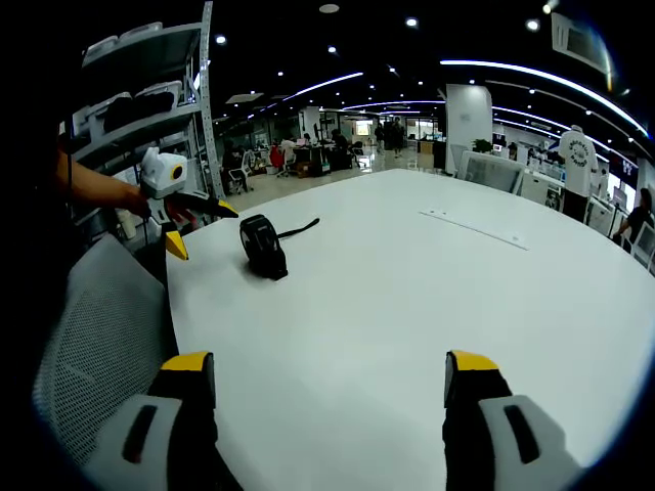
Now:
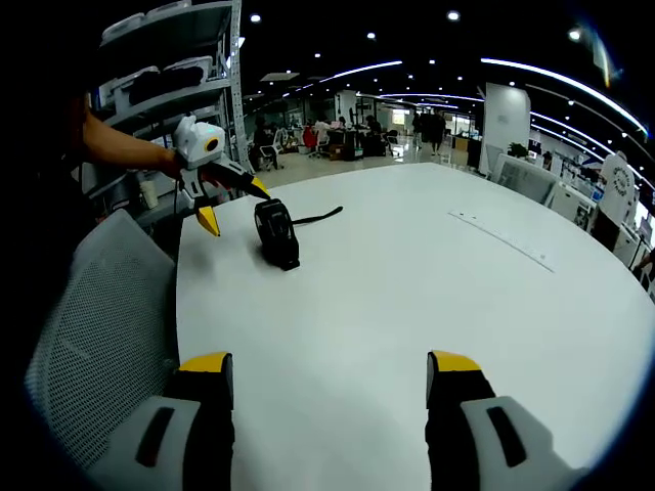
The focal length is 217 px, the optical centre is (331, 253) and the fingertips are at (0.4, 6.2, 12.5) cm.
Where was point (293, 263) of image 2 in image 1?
[282, 272]
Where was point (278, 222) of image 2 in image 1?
[265, 235]
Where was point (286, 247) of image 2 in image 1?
[273, 258]
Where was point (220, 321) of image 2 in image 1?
[219, 334]
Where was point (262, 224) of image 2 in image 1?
[249, 239]
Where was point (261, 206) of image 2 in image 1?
[246, 222]
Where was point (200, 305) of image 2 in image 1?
[196, 322]
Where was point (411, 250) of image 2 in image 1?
[391, 249]
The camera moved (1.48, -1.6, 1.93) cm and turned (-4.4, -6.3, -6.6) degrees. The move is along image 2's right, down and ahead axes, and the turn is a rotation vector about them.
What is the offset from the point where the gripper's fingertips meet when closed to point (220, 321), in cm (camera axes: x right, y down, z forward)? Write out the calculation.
In image 1: (219, 334)
Lens distortion: too large to triangulate
Depth by eye ≈ 23.4 cm
Right of the camera ≈ -13.7 cm
Down from the camera ≈ 8.5 cm
From the fingertips = (right, down, depth) − fingertips = (-13.7, 8.5, 23.4) − (0.4, 6.2, 12.5) = (-14.1, 2.3, 10.9) cm
If I closed now, would that point be between the fingertips? no
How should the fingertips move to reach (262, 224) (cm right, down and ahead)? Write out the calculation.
In image 1: (249, 239)
Lens distortion: too large to triangulate
Depth by eye ≈ 31.4 cm
Right of the camera ≈ -10.4 cm
Down from the camera ≈ -4.3 cm
From the fingertips = (right, down, depth) − fingertips = (-10.4, -4.3, 31.4) − (0.4, 6.2, 12.5) = (-10.8, -10.5, 18.9) cm
If I closed now, would that point be between the fingertips? no
